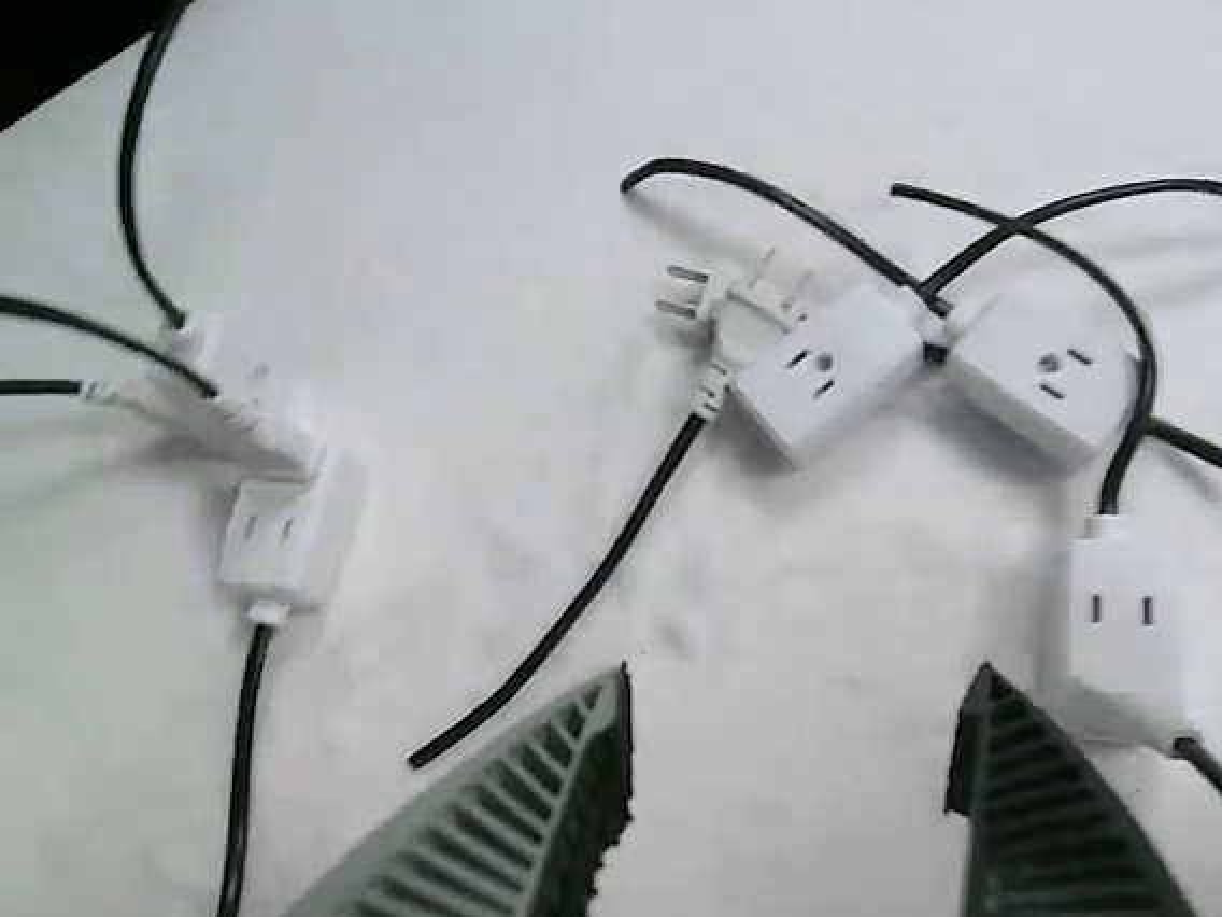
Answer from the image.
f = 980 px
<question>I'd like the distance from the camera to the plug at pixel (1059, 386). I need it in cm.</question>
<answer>24.5 cm.</answer>
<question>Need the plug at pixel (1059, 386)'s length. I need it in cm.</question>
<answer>5.0 cm.</answer>
